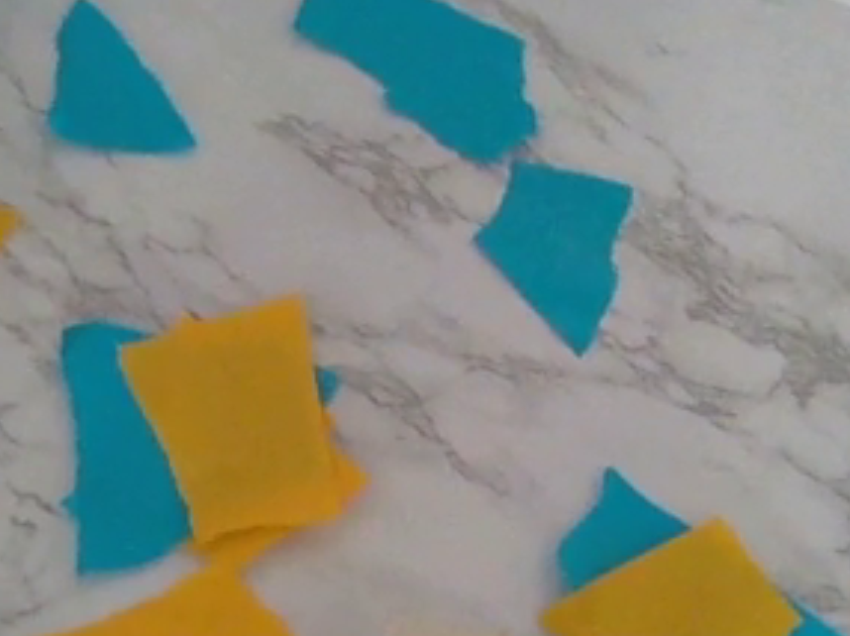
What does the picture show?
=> Irregular blue and yellow pieces of thin, fabric-like material are scattered on a white and grey marbled surface.
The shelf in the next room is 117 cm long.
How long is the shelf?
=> The shelf is 117 cm long.
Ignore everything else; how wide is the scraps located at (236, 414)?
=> The scraps located at (236, 414) is approximately 0.044 m in width.
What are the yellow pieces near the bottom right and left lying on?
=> They are lying partly on top of blue pieces.
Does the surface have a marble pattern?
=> Yes, it does.
